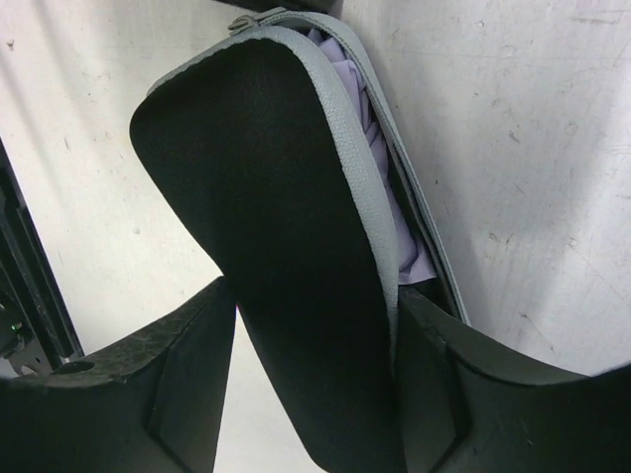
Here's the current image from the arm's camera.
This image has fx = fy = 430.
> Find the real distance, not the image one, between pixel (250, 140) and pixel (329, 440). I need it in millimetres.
109 mm
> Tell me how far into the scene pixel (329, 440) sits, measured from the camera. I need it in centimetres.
15.3 cm
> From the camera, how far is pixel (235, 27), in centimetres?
15.2 cm
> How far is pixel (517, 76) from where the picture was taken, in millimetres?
126 mm
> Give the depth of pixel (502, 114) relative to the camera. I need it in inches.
5.2 in
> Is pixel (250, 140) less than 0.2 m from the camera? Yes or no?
yes
